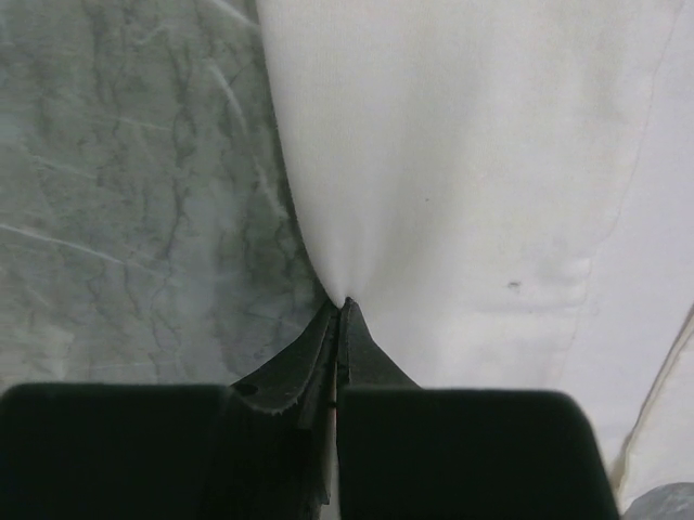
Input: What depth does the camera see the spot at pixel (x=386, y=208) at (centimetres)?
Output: About 13.0 cm
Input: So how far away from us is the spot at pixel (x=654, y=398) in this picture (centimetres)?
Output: About 22.2 cm
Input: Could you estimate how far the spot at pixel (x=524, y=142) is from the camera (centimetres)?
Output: About 12.5 cm
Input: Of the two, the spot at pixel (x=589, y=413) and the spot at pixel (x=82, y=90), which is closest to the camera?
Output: The spot at pixel (x=82, y=90)
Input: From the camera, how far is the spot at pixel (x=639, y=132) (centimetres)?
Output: About 13.1 cm
